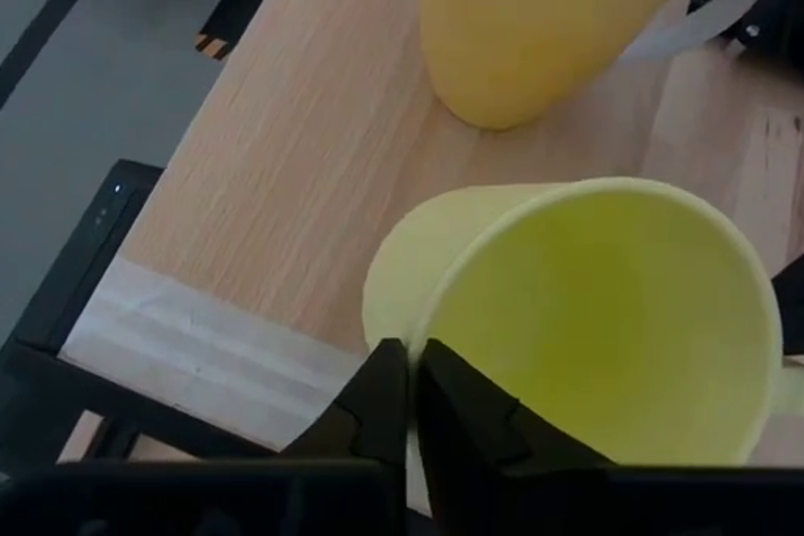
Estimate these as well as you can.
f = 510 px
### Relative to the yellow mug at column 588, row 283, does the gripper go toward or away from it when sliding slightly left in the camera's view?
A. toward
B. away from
B.

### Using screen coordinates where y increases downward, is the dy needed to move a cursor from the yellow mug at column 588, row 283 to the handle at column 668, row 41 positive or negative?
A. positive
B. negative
B.

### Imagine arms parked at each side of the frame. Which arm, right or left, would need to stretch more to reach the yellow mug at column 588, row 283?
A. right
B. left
B.

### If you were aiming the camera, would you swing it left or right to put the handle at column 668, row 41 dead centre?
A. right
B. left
A.

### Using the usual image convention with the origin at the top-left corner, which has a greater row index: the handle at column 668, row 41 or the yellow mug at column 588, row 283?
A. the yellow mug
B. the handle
A.

